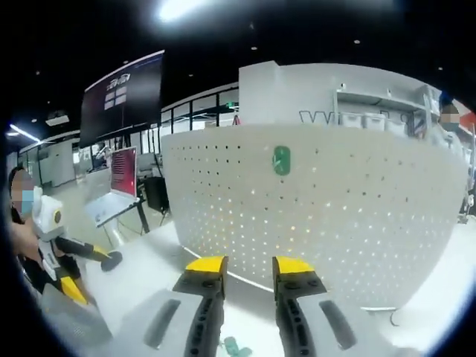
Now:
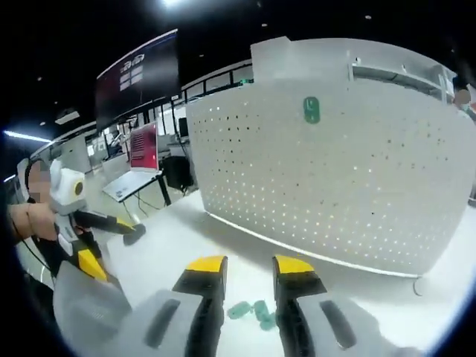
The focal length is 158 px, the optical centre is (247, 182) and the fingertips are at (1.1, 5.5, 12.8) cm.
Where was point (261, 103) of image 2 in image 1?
[235, 145]
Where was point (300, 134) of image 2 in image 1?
[272, 176]
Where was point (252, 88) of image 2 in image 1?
[228, 129]
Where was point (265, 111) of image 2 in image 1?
[239, 154]
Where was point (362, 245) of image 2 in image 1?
[337, 279]
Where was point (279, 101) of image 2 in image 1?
[250, 147]
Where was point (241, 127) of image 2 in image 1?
[215, 165]
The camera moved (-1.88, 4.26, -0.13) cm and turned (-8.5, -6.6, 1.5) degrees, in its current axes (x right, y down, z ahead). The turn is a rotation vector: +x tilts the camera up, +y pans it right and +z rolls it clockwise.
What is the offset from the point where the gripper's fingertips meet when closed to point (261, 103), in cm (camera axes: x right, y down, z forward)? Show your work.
In image 1: (235, 145)
Lens distortion: too large to triangulate
Depth ≈ 26.2 cm
Right of the camera ≈ 2.5 cm
Down from the camera ≈ -14.6 cm
From the fingertips = (right, down, depth) - fingertips = (2.5, -14.6, 26.2) - (1.1, 5.5, 12.8) = (1.4, -20.1, 13.4) cm
Between the fingers? no
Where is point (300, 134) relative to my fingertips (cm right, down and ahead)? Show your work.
In image 1: (272, 176)
Lens distortion: too large to triangulate
Depth ≈ 24.4 cm
Right of the camera ≈ 8.8 cm
Down from the camera ≈ -8.1 cm
From the fingertips = (right, down, depth) - fingertips = (8.8, -8.1, 24.4) - (1.1, 5.5, 12.8) = (7.7, -13.6, 11.6) cm
Between the fingers? no
